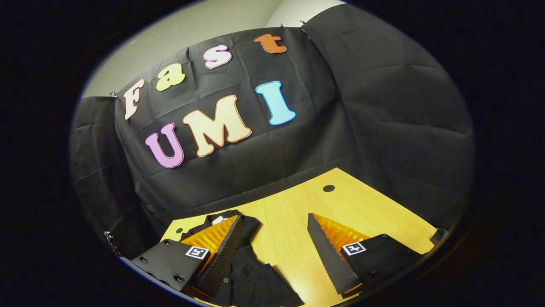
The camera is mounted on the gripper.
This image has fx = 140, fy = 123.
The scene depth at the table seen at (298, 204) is 21.6 inches.
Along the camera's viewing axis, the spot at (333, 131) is 32.9 inches out.
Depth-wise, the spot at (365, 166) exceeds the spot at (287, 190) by 7.2 inches.
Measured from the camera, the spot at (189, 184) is 32.1 inches away.
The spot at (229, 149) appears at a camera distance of 31.2 inches.
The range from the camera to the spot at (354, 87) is 24.0 inches.
